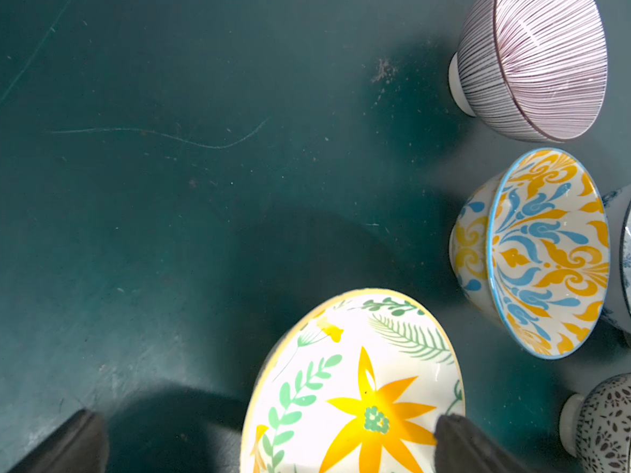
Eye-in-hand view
How much reach is still needed along the approach axis to get level with the yellow floral bowl @ x=531, y=270 in centimeters?
About 15.0 centimeters
Which way is the yellow floral bowl @ x=531, y=270 from the fingertips, left or right, and how far in centimeters?
Right by 18.1 centimeters
